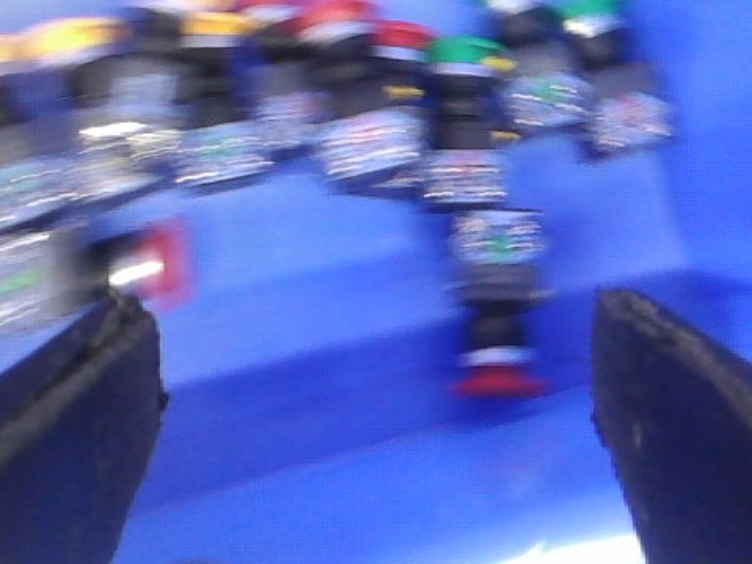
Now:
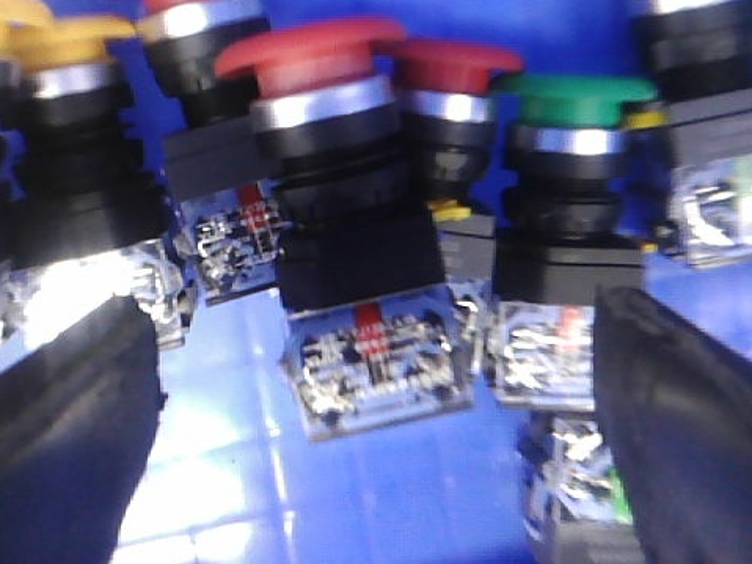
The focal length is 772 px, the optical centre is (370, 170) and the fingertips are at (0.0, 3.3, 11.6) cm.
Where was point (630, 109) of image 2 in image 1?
[487, 56]
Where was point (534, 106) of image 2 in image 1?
[440, 52]
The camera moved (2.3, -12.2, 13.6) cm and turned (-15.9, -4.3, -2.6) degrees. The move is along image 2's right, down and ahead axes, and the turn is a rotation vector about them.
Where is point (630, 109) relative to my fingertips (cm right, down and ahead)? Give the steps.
Match in image 1: (487, 56)
Lens distortion: small
Without the rotation = (487, 56) rotated by (15.9, 4.3, 2.6) degrees = (571, -175)
Disparity in y = -175 - 109 = -284 px
Pixels from centre = -175 - 170 = -345 px
Depth = (focal length * move down - pixels from centre * move ahead) / disparity = (772 * (-12.2) - (-345) * 13.6) / (-284) = (-9418.4 - (-4692)) / (-284) = -4726.4 / (-284) = 16.6 cm
Right of the camera = (x - centre x) * depth / focal length = (630 - 370) * 16.6 / 772 = 5.6 cm
Down from the camera = (y - centre y) * depth / focal length = (109 - 170) * 16.6 / 772 = -1.3 cm
Offset = (right, down, depth) - fingertips = (5.6, -1.3, 16.6) - (0.0, 3.3, 11.6) = (5.6, -4.6, 5.0) cm
Between the fingers? no
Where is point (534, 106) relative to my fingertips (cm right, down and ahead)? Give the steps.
Match in image 1: (440, 52)
Lens distortion: small
Without the rotation = (440, 52) rotated by (15.9, 4.3, 2.6) degrees = (519, -181)
Disparity in y = -181 - 106 = -287 px
Pixels from centre = -181 - 170 = -351 px
Depth = (focal length * move down - pixels from centre * move ahead) / disparity = (772 * (-12.2) - (-351) * 13.6) / (-287) = (-9418.4 - (-4773.6)) / (-287) = -4644.8 / (-287) = 16.2 cm
Right of the camera = (x - centre x) * depth / focal length = (534 - 370) * 16.2 / 772 = 3.4 cm
Down from the camera = (y - centre y) * depth / focal length = (106 - 170) * 16.2 / 772 = -1.3 cm
Offset = (right, down, depth) - fingertips = (3.4, -1.3, 16.2) - (0.0, 3.3, 11.6) = (3.4, -4.6, 4.6) cm
Between the fingers? no
